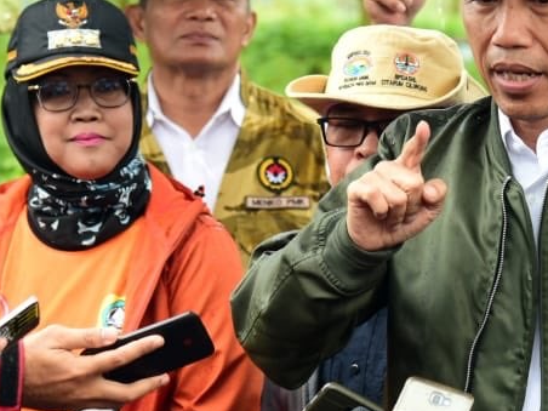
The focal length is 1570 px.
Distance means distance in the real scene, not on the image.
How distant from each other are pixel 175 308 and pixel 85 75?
2.27ft

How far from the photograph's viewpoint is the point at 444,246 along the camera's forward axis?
3164 millimetres

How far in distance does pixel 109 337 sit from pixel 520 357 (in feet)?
2.82

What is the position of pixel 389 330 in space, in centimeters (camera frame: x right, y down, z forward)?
(24, 26, 327)

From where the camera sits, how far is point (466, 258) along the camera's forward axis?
3.13m

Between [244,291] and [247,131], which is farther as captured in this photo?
[247,131]

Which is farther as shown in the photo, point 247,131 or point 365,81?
point 247,131

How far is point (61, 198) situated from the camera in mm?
4194

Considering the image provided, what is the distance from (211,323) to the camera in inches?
159

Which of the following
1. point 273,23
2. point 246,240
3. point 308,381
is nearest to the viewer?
point 308,381

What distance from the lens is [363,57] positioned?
13.8 ft

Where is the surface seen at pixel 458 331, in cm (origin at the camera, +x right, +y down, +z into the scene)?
(37, 25, 310)

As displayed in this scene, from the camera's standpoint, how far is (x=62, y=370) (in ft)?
10.7

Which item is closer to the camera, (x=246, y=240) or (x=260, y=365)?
(x=260, y=365)

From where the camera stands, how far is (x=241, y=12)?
5226mm

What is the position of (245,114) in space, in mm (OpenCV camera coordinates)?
(-94, -302, 5208)

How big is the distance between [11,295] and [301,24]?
16374mm

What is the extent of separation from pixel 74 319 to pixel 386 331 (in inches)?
31.7

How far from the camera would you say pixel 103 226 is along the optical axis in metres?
4.16

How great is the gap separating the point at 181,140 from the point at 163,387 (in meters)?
1.42

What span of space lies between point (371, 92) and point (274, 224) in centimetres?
95

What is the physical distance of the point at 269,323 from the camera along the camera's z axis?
10.3 ft

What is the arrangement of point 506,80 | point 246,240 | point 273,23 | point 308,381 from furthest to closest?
point 273,23, point 246,240, point 308,381, point 506,80
